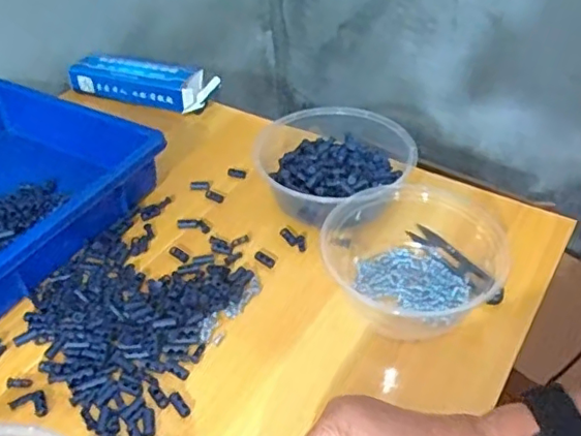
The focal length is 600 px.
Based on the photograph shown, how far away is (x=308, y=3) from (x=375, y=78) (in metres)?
0.171

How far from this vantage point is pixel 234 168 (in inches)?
24.40

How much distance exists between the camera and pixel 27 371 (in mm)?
443

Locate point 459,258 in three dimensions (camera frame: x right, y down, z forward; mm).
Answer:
(144, 35, 516)

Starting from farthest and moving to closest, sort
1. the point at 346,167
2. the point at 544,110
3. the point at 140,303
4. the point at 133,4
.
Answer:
the point at 544,110, the point at 133,4, the point at 346,167, the point at 140,303

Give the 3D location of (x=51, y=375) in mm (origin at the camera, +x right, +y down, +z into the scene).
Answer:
(-173, 114, 436)

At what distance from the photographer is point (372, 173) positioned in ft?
1.799

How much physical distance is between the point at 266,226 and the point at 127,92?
0.287 m

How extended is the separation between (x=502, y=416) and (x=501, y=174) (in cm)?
79.4

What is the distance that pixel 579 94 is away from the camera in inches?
34.82

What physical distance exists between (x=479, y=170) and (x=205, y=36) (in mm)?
515

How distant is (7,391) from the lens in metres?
0.431

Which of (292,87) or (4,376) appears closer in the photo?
(4,376)

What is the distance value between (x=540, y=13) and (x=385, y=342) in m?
0.609

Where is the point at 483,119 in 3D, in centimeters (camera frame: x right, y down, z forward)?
(31.6, -16.2, 99.0)

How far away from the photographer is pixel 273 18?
1079 mm

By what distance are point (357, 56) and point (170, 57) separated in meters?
0.327

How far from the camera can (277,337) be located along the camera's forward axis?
46.5 cm

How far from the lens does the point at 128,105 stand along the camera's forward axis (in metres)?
0.721

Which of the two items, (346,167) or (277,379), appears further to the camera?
(346,167)

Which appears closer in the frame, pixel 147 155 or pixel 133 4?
pixel 147 155

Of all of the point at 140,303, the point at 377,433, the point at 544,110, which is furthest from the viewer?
the point at 544,110

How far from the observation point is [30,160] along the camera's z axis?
24.98 inches
